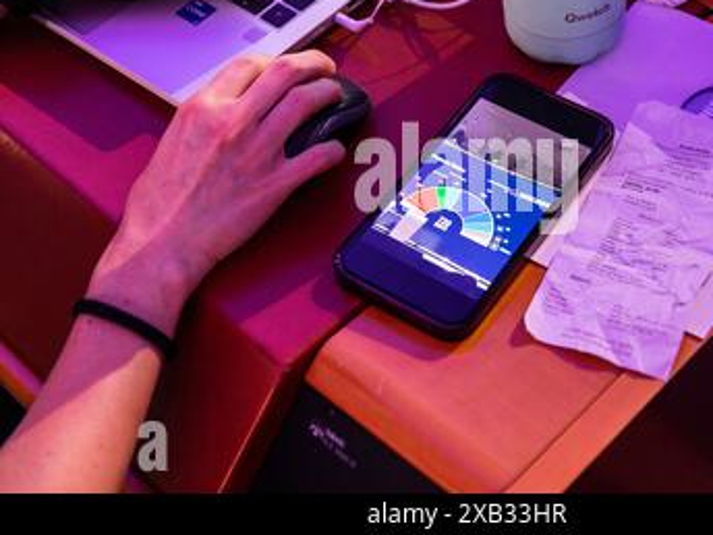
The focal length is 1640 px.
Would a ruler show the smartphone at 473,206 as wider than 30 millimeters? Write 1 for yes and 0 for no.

1

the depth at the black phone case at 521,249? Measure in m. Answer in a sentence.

In camera coordinates, the black phone case at 521,249 has a depth of 0.821 meters.

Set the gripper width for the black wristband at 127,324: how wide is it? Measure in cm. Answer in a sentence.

The real-world width of the black wristband at 127,324 is close to 0.8 centimeters.

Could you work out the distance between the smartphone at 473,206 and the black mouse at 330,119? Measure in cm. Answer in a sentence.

A string stretched from the smartphone at 473,206 to the black mouse at 330,119 would measure 9.2 centimeters.

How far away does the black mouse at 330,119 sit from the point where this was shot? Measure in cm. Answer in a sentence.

From the lens, the black mouse at 330,119 is about 86.4 centimeters away.

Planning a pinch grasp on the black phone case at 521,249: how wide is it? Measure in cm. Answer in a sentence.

Edge to edge, the black phone case at 521,249 spans 7.1 centimeters.

